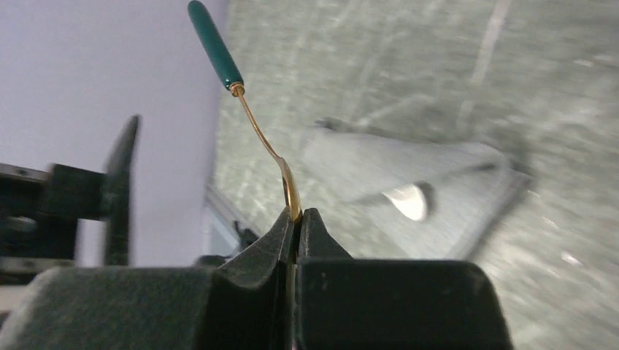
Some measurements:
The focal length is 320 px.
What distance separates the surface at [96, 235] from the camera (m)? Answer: Estimated at 0.639 meters.
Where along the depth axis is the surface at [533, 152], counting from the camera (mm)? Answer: Around 251 millimeters.
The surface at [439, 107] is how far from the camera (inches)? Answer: Approximately 12.1 inches.
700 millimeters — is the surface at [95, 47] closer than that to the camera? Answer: Yep
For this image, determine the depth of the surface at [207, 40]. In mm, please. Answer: Somewhere near 191 millimeters.
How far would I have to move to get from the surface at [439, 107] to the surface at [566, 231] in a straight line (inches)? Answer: The distance is about 5.8 inches.
